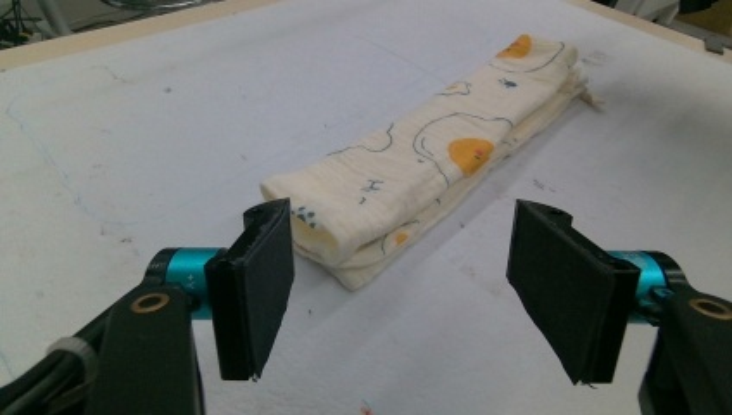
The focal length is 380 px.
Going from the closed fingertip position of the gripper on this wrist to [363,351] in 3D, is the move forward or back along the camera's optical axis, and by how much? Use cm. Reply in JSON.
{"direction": "forward", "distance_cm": 5.7}

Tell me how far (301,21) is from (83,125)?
0.776 feet

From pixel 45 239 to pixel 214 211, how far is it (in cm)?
8.3

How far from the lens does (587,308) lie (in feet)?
0.24

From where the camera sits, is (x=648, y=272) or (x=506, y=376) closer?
(x=648, y=272)

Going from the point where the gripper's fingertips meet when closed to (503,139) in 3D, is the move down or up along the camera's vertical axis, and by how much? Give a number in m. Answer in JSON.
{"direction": "up", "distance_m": 0.054}

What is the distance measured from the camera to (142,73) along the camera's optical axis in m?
0.30

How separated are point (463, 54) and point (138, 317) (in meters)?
0.39

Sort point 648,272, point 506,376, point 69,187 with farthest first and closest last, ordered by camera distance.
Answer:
point 69,187, point 506,376, point 648,272

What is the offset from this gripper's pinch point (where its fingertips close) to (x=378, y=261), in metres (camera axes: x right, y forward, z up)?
(-0.003, 0.083, -0.021)

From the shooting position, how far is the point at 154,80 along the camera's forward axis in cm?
29.7

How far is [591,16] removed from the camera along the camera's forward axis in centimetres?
51.2

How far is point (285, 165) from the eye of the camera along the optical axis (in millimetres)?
247

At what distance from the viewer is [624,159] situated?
292 mm

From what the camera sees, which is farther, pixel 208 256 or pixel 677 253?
pixel 677 253

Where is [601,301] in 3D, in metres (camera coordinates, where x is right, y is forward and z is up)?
(0.044, 0.070, -0.018)

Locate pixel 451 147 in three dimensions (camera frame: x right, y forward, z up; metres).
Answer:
(0.053, 0.234, 0.037)

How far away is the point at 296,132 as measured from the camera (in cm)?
27.1

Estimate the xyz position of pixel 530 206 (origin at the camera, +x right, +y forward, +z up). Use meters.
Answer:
(0.042, 0.095, 0.000)

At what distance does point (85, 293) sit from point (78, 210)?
0.06 m

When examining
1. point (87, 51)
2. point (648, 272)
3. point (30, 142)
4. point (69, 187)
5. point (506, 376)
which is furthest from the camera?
point (87, 51)

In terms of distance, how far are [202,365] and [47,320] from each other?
74 millimetres

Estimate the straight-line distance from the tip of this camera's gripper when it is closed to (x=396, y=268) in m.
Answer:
0.09

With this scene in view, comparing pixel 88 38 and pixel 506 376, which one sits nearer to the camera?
pixel 506 376

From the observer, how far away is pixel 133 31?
34.6cm

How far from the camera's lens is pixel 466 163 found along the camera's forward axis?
231 millimetres

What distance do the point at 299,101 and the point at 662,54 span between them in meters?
0.45
